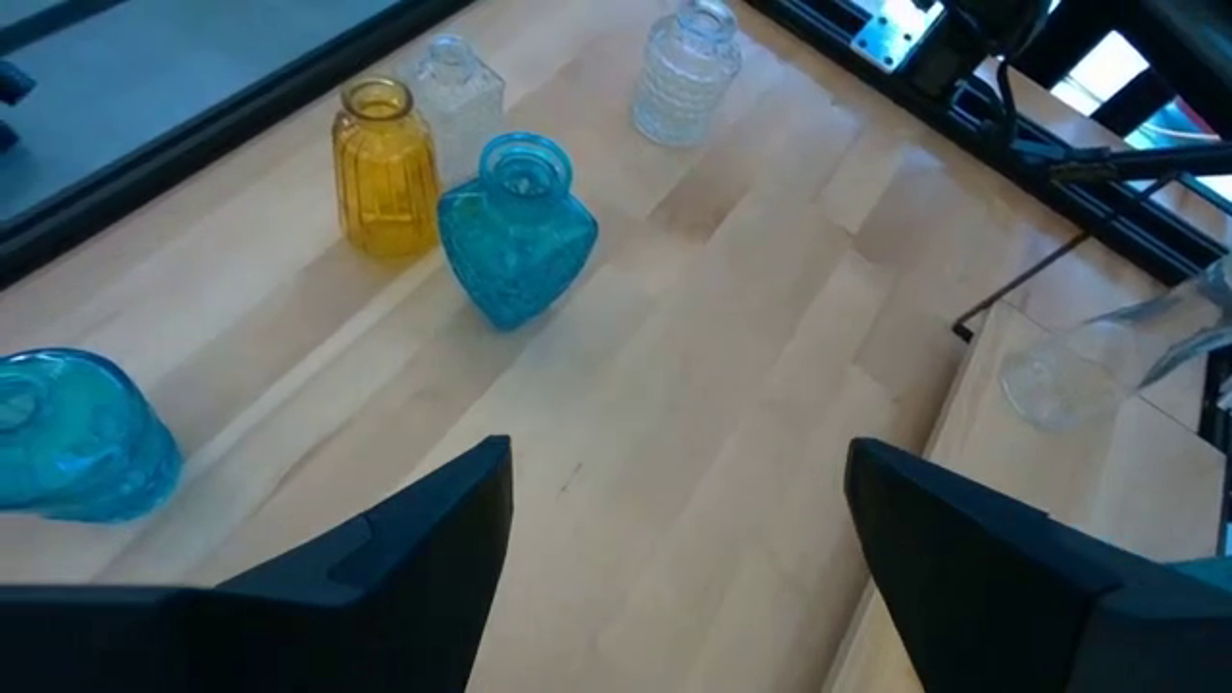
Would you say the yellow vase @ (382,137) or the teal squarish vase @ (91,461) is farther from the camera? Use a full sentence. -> In terms of distance to the camera, between the yellow vase @ (382,137) and the teal squarish vase @ (91,461) the larger belongs to the yellow vase.
